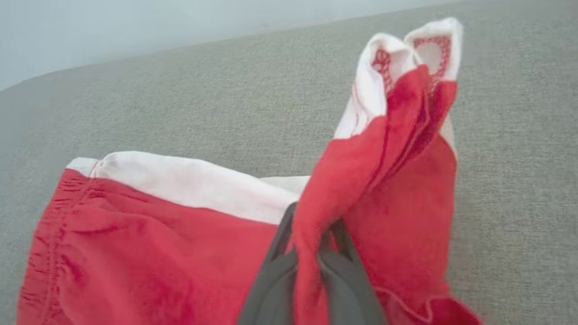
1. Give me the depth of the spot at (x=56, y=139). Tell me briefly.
The depth is 34.4 centimeters.
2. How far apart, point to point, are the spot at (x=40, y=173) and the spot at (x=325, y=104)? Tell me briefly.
The distance is about 26.0 centimeters.
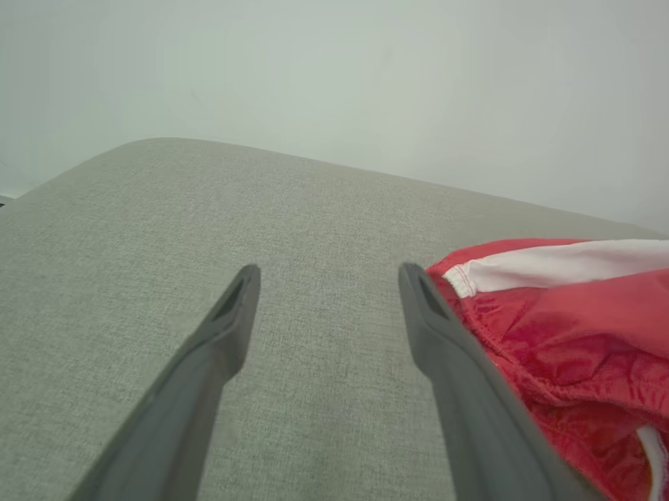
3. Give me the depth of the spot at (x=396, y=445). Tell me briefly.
The depth is 16.8 centimeters.
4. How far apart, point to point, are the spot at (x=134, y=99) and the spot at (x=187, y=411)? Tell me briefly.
The distance is about 70.2 centimeters.
